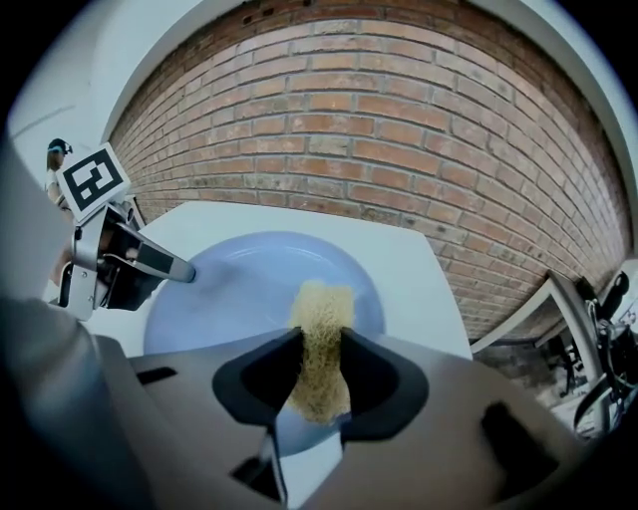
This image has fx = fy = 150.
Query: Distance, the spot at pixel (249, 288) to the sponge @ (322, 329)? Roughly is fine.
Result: 13 centimeters
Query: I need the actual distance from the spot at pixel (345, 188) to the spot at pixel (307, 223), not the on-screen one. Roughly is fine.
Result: 18 centimeters
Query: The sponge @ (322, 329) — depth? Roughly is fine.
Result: 10 centimeters
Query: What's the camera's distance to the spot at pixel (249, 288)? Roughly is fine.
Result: 19 centimeters
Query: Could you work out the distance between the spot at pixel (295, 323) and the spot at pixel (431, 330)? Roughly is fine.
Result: 18 centimeters
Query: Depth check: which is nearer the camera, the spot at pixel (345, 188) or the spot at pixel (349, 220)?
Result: The spot at pixel (349, 220)
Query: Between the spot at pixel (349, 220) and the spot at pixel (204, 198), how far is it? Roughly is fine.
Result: 69 centimeters
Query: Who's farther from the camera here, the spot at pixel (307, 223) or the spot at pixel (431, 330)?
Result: The spot at pixel (307, 223)
